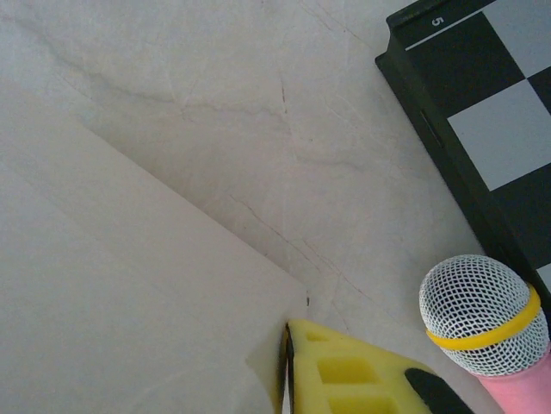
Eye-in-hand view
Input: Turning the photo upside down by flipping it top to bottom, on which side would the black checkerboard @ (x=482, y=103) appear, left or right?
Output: Right.
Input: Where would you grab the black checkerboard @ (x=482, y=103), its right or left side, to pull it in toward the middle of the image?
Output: Left.
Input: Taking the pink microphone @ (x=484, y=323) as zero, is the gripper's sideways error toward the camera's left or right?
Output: Left.
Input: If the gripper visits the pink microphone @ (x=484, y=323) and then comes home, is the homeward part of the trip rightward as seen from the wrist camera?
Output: No.
